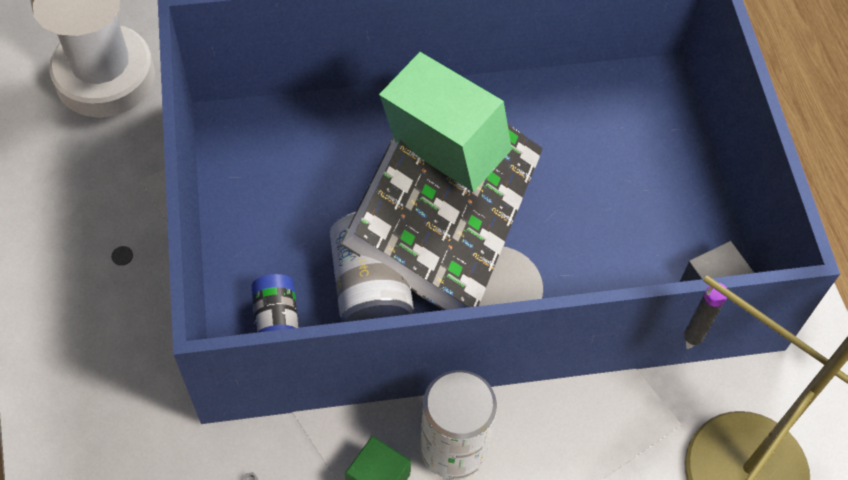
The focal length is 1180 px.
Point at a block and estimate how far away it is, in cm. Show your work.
Location: (447, 121)
Opposite edges: (390, 83), (504, 157)
Size in the image = √((504 - 390)² + (157 - 83)²) = 136 px
Real size ≈ 13.5 cm
Distance from the camera = focal length · real size / size in the image = 1180 · 13.5 / 136 = 117.1 cm
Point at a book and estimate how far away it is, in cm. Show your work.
Location: (440, 221)
Opposite edges: (378, 168), (507, 232)
Size in the image = √((507 - 378)² + (232 - 168)²) = 144 px
Real size ≈ 15.1 cm
Distance from the camera = focal length · real size / size in the image = 1180 · 15.1 / 144 = 123.7 cm
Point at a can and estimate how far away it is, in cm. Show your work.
Location: (457, 424)
Opposite edges: (422, 422), (492, 427)
Size in the image = √((492 - 422)² + (427 - 422)²) = 70 px
Real size ≈ 6.2 cm
Distance from the camera = focal length · real size / size in the image = 1180 · 6.2 / 70 = 104.5 cm
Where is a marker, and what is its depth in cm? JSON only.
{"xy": [703, 317], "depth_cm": 100.1}
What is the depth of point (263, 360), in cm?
105.6
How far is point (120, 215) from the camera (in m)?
1.281
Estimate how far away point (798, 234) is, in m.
1.129
